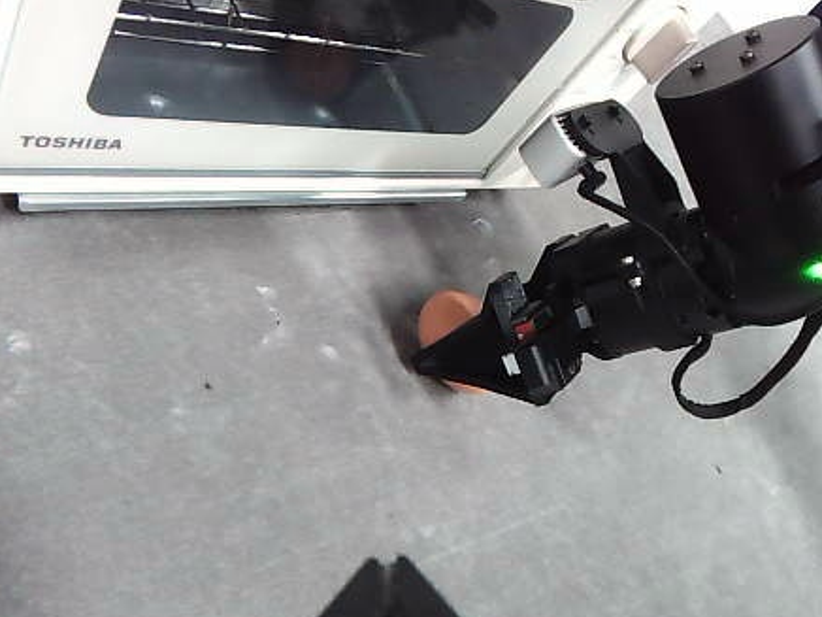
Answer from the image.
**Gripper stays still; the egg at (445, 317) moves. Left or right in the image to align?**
Left

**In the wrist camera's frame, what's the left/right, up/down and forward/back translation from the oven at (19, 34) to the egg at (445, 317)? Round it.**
Right: 15 cm, then down: 8 cm, then forward: 17 cm

